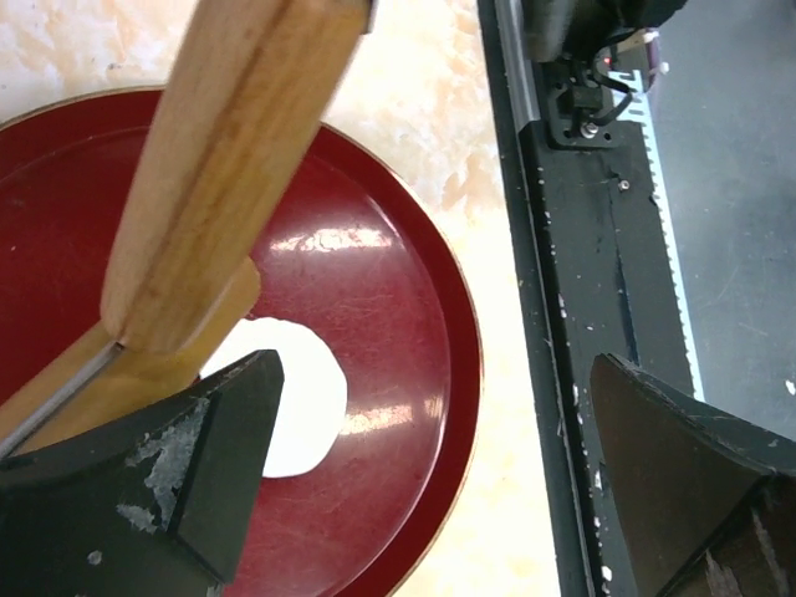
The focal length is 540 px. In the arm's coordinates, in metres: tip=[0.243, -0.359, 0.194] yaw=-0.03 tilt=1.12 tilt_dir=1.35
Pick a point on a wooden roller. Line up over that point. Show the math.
Wooden roller: pixel (219, 174)
Spot straight below the gripper: (322, 391)
Offset right in the image ≈ -0.058 m
Offset up in the image ≈ 0.027 m
Image right, in the arm's axes = (cos(yaw), sin(yaw)) = (cos(-0.03), sin(-0.03)) = (1.000, -0.030)
Image up, in the arm's axes = (-sin(yaw), cos(yaw)) = (0.030, 1.000)
Move = offset right × image right + offset up × image up = -0.058 × (1.000, -0.030) + 0.027 × (0.030, 1.000) = (-0.057, 0.029) m
Goal = tip + move = (0.243, -0.359) + (-0.057, 0.029) = (0.186, -0.330) m
Length of the move = √((-0.057)² + 0.029²) = 0.064 m
Lined up before moving (within 0.02 m)? 0.064 ≥ 0.02, so no
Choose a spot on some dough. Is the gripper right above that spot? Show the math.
Dough: pixel (300, 398)
Spot straight below the gripper: (322, 391)
Offset right in the image ≈ -0.013 m
Offset up in the image ≈ -0.004 m
Image right, in the arm's axes = (cos(yaw), sin(yaw)) = (cos(-0.03), sin(-0.03)) = (1.000, -0.030)
Image up, in the arm's axes = (-sin(yaw), cos(yaw)) = (0.030, 1.000)
Move = offset right × image right + offset up × image up = -0.013 × (1.000, -0.030) + (-0.004) × (0.030, 1.000) = (-0.013, -0.004) m
Goal = tip + move = (0.243, -0.359) + (-0.013, -0.004) = (0.230, -0.363) m
Length of the move = √((-0.013)² + (-0.004)²) = 0.014 m
Lined up (within 0.02 m)? 0.014 < 0.02, so yes
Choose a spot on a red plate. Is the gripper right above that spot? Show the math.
Red plate: pixel (399, 311)
Spot straight below the gripper: (322, 391)
Offset right in the image ≈ 0.048 m
Offset up in the image ≈ 0.050 m
Image right, in the arm's axes = (cos(yaw), sin(yaw)) = (cos(-0.03), sin(-0.03)) = (1.000, -0.030)
Image up, in the arm's axes = (-sin(yaw), cos(yaw)) = (0.030, 1.000)
Move = offset right × image right + offset up × image up = 0.048 × (1.000, -0.030) + 0.050 × (0.030, 1.000) = (0.050, 0.049) m
Goal = tip + move = (0.243, -0.359) + (0.050, 0.049) = (0.293, -0.310) m
Length of the move = √(0.050² + 0.049²) = 0.070 m
Lined up (within 0.02 m)? 0.070 ≥ 0.02, so no
